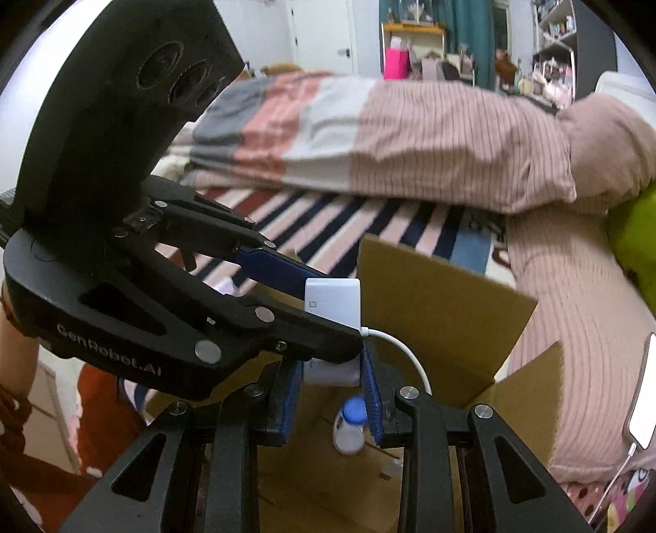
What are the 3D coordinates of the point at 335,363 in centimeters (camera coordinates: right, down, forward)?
(0.4, 3.8, 11.2)

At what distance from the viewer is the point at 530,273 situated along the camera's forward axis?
0.286m

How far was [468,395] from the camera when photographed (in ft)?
0.564

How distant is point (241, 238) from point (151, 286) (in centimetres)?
6.4

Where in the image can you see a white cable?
(410, 354)

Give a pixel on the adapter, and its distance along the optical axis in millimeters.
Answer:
[334, 301], 119 millimeters

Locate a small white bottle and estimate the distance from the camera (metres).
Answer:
(351,427), 0.205 metres

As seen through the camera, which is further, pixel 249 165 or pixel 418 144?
pixel 249 165

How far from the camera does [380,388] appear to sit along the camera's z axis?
84mm

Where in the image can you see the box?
[443, 287]

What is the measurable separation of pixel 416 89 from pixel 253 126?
1.334 ft

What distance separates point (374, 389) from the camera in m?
0.084

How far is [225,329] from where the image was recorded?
70 mm

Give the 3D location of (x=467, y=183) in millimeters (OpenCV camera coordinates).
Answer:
(239, -165, 360)

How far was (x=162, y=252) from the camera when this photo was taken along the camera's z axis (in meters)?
0.456

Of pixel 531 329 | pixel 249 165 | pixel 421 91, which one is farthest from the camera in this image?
pixel 249 165

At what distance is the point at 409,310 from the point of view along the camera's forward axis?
0.559 ft

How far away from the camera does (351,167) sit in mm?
457

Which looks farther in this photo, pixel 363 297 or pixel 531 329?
pixel 531 329

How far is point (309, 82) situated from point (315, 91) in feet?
0.187

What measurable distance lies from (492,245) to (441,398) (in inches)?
12.74
